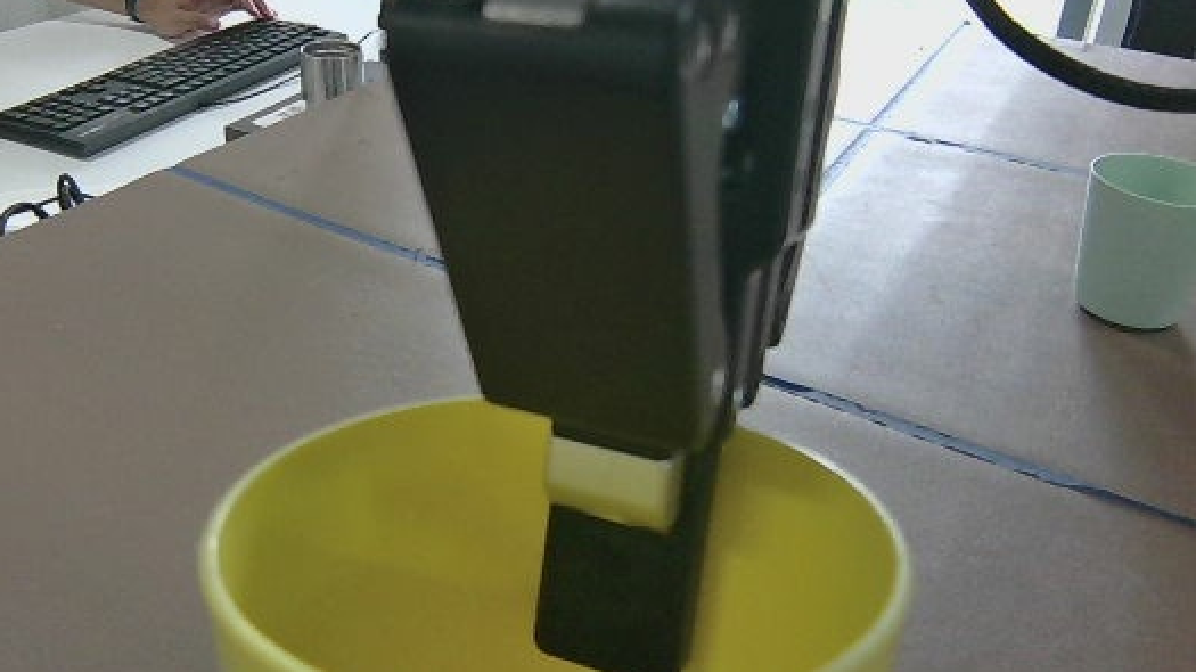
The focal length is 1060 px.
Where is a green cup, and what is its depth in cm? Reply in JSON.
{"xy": [1158, 210], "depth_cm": 56.5}
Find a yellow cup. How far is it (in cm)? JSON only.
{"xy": [370, 563], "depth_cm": 22.2}
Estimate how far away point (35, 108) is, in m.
1.061
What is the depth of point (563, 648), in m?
0.204
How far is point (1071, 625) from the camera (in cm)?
40.5
